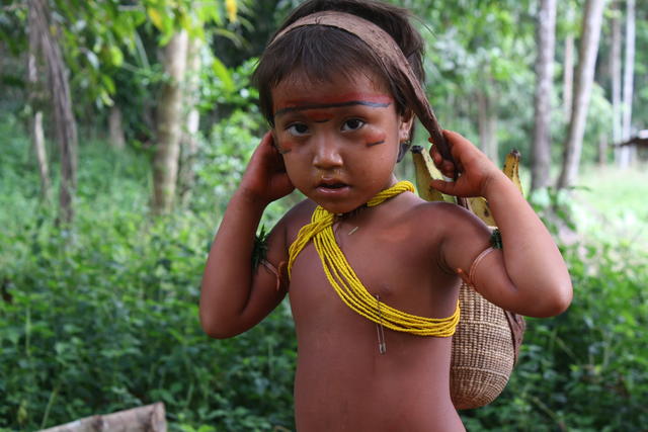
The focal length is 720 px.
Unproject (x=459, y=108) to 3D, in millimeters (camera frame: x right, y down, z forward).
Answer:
(3547, -2816, 18953)

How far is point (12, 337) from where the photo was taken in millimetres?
2922

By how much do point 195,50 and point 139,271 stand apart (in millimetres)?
3401

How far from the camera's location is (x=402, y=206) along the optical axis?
5.30 feet

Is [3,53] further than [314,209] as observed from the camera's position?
Yes

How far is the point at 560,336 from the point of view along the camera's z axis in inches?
158

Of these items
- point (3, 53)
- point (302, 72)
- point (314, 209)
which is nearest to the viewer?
point (302, 72)

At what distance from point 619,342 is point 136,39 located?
3.42 metres

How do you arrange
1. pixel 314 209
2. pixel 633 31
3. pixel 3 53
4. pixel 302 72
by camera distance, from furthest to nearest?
pixel 633 31, pixel 3 53, pixel 314 209, pixel 302 72

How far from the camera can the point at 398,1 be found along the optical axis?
729 cm

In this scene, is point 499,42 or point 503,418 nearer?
point 503,418

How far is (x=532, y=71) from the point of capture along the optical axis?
2036cm

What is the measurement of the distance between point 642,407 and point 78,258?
2.85 meters

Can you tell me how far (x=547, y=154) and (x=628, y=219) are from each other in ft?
9.97

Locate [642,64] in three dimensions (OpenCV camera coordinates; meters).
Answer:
(12.01, -5.73, 27.25)

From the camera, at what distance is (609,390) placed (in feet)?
11.9

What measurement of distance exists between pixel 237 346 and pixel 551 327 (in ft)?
5.70

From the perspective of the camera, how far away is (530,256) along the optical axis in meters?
1.40

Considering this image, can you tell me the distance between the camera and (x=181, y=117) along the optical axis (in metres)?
6.25

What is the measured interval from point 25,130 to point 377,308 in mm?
13998

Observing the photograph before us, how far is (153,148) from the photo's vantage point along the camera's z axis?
5508 millimetres

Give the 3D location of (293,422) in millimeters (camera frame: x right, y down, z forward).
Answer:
(-146, 975, 3408)

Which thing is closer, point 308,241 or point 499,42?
point 308,241
